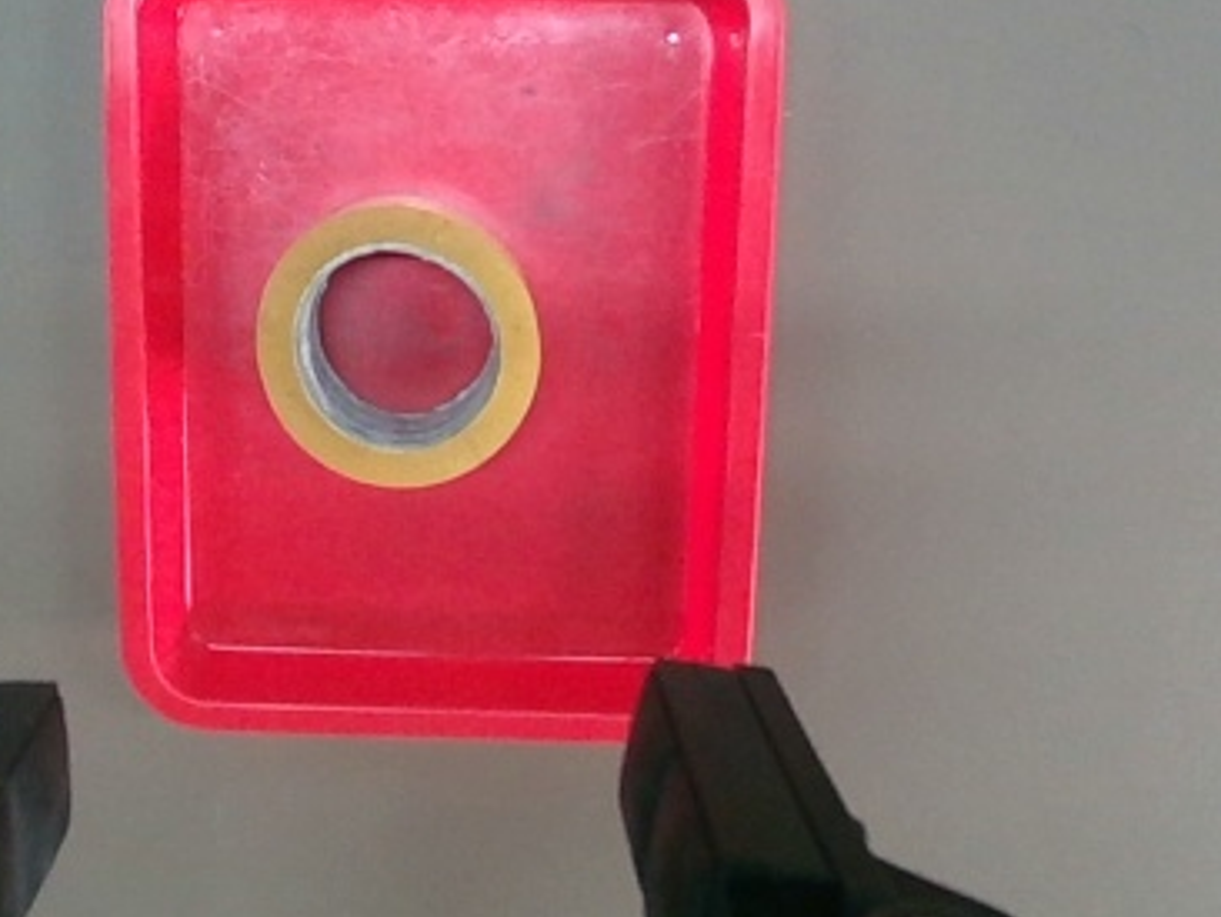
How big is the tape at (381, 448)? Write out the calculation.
Physical span ≈ 11.1 cm
Edge pixels: (398, 201), (398, 485)
Apparent span = 485 - 201 = 284 px
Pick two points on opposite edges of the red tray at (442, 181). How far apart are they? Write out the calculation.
Physical span ≈ 26.4 cm
Edge pixels: (115, 330), (765, 336)
Apparent span = √((765 - 115)² + (336 - 330)²) = 650 px
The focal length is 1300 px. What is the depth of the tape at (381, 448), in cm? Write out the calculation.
Depth = focal length × physical span / apparent span = 1300 × 11.1 / 284 = 50.8 cm
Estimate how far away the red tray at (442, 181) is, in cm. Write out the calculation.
Depth = focal length × physical span / apparent span = 1300 × 26.4 / 650 = 52.8 cm
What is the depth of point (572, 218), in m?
0.540
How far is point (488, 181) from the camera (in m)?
0.539
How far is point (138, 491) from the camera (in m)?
0.540
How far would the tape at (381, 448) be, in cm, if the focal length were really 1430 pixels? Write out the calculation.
Depth = focal length × physical span / apparent span = 1430 × 11.1 / 284 = 55.9 cm
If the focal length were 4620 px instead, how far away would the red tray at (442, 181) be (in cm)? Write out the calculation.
Depth = focal length × physical span / apparent span = 4620 × 26.4 / 650 = 187.6 cm
